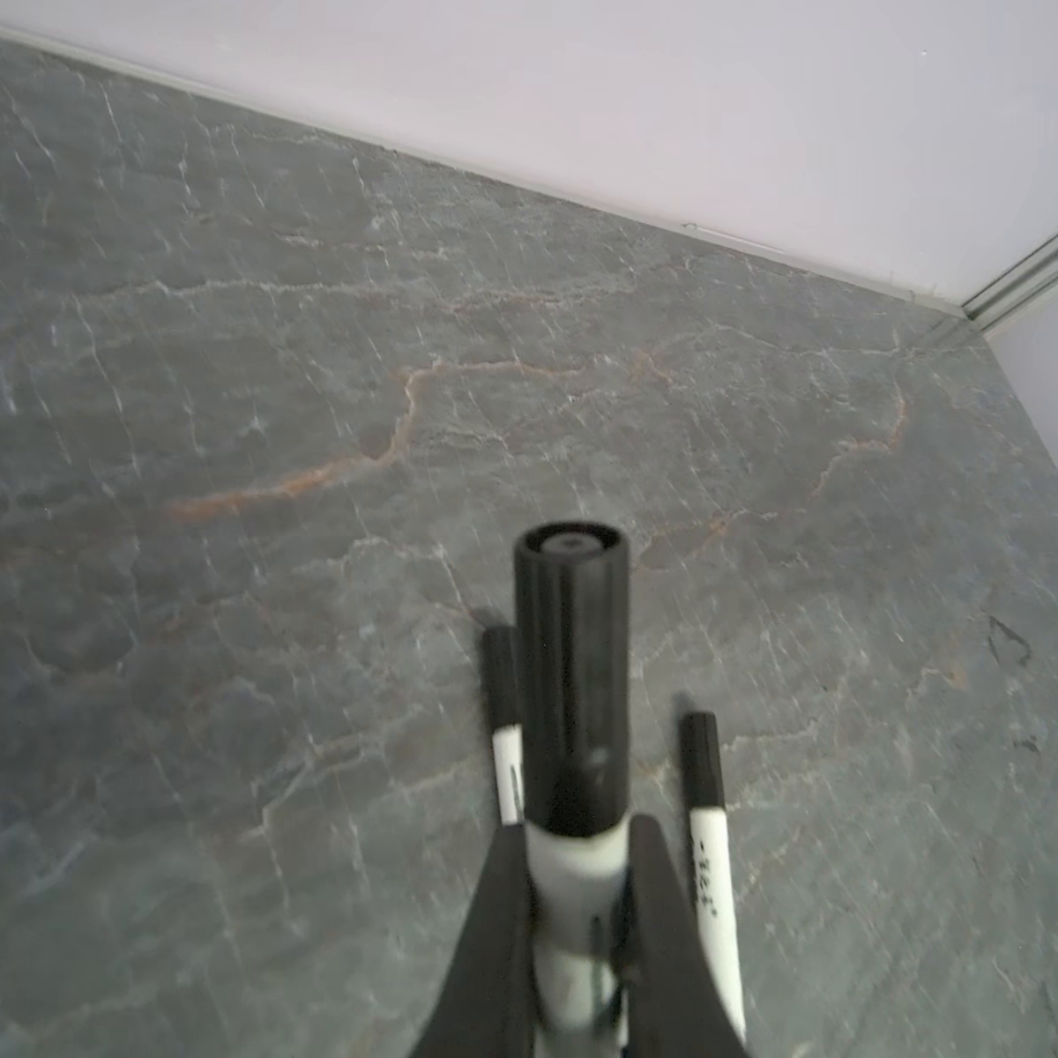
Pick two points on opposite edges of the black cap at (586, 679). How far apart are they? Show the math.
Physical size ≈ 1.2 cm
Edge pixels: (522, 679), (628, 679)
Size in pixels = 628 - 522 = 106 px
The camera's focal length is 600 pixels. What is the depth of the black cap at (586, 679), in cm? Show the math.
Distance = focal length * physical size / size in pixels = 600 * 1.2 / 106 = 6.8 cm
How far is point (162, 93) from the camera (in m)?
0.258
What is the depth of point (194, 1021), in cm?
14.9
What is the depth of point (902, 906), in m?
0.267
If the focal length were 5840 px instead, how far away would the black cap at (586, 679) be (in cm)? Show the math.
Distance = focal length * physical size / size in pixels = 5840 * 1.2 / 106 = 66.1 cm
